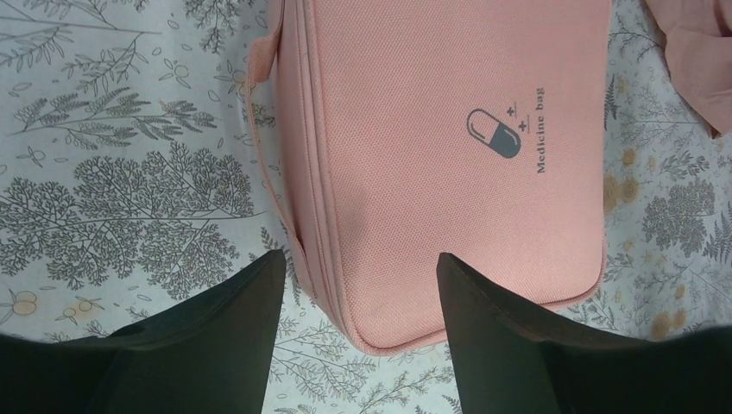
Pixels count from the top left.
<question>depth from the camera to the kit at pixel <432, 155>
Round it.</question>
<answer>approx. 0.20 meters</answer>
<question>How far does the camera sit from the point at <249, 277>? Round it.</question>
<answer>approx. 0.11 meters</answer>
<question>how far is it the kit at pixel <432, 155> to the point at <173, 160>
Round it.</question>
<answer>approx. 0.17 meters</answer>
